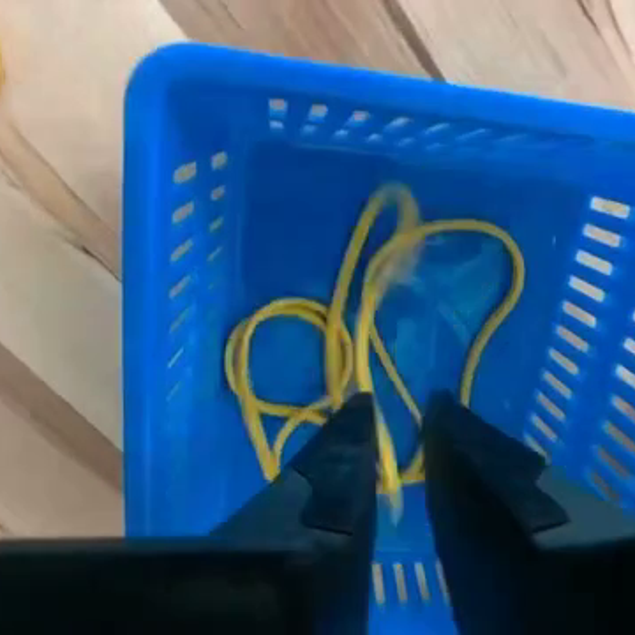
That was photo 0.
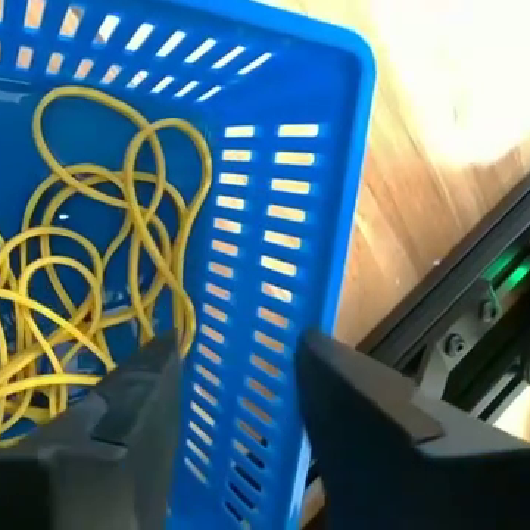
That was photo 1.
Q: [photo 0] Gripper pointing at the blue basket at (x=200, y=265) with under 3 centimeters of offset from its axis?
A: No
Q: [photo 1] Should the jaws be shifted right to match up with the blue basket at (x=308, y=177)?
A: Yes
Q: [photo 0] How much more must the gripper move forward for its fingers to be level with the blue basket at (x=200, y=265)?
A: 1.9 centimeters
